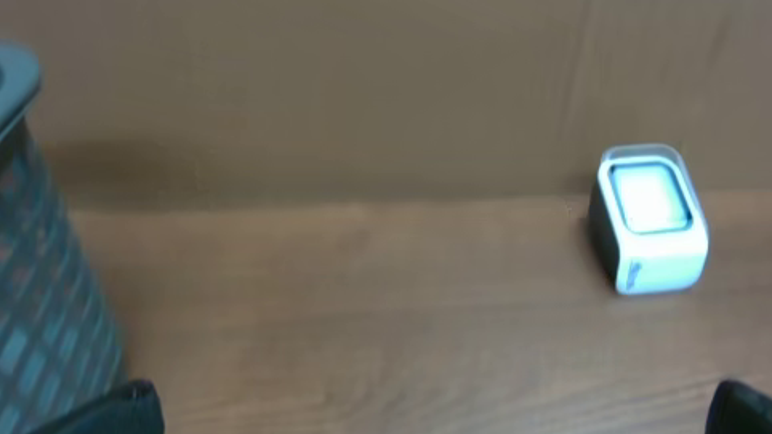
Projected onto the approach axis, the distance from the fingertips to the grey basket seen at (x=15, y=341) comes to 17 cm.
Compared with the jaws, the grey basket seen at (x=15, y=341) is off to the left.
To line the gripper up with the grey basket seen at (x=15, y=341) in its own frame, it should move 24 cm left and 12 cm down.
